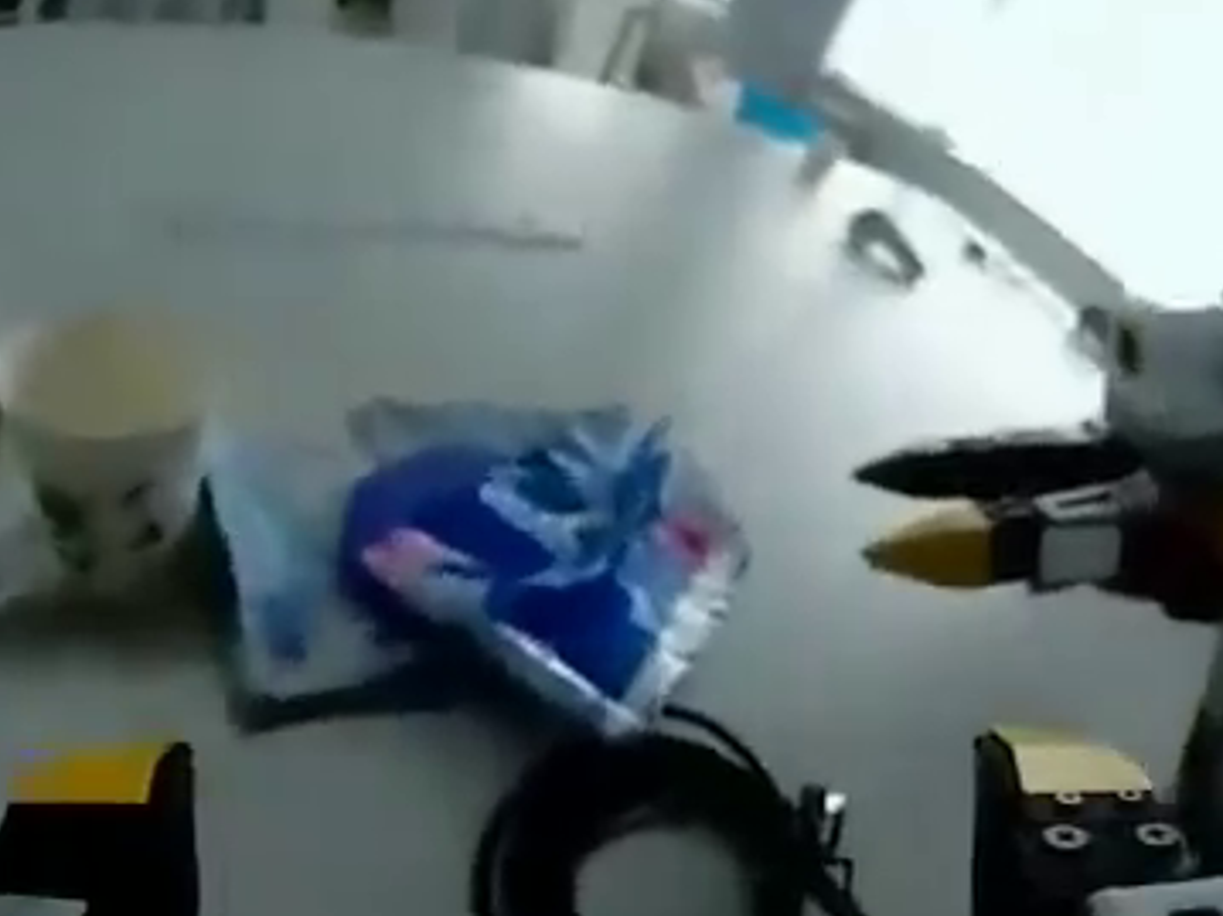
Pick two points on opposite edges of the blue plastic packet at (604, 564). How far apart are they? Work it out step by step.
Real size ≈ 13.8 cm
Edge pixels: (414, 453), (714, 628)
Size in pixels = √((714 - 414)² + (628 - 453)²) = 347 px
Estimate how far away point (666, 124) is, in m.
1.016
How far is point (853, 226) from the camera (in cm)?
92.4
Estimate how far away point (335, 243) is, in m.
0.427
